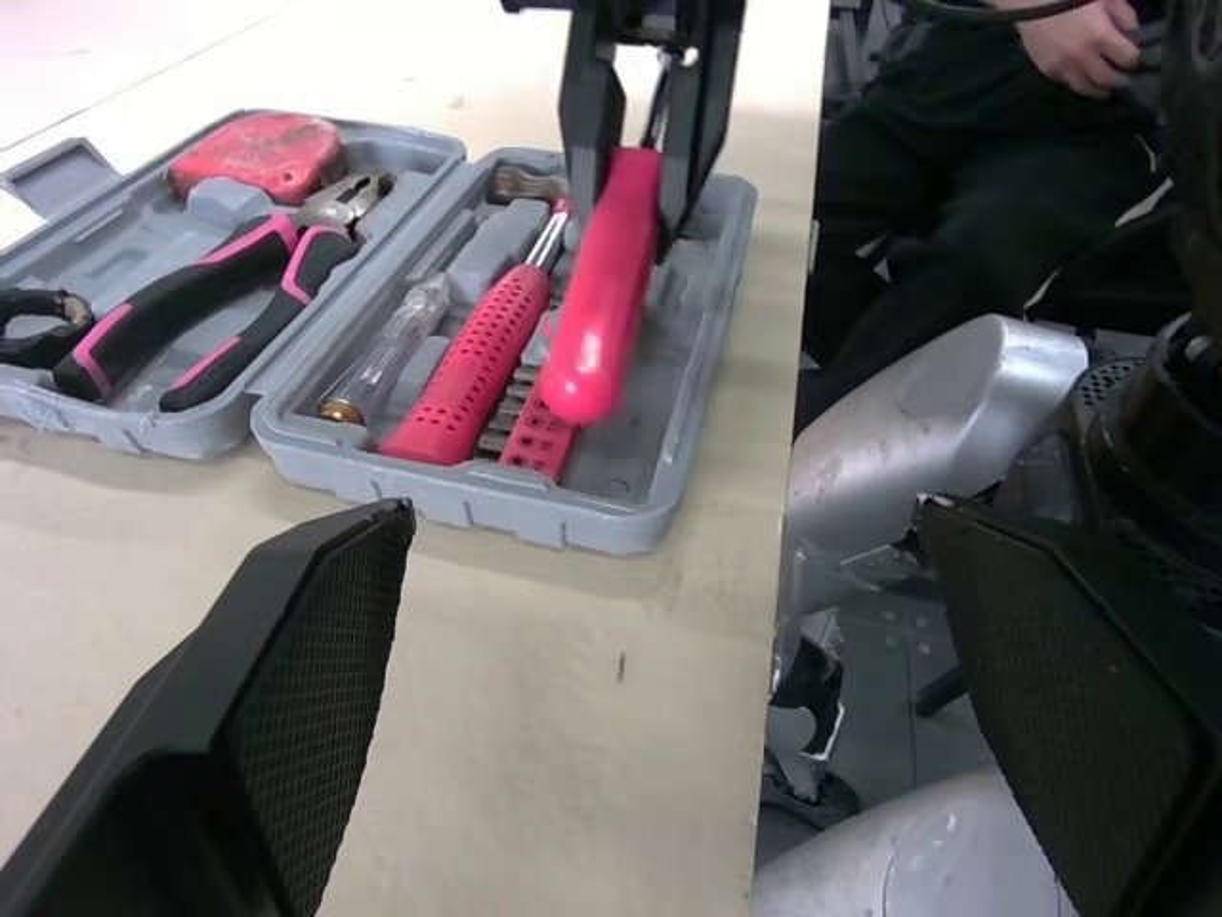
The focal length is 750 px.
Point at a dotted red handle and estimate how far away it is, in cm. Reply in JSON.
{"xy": [466, 365], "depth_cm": 22.5}
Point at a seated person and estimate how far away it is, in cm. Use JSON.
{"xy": [1070, 60], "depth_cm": 73.3}
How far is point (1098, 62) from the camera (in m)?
0.723
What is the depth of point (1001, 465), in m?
0.350
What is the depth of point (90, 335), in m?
0.225
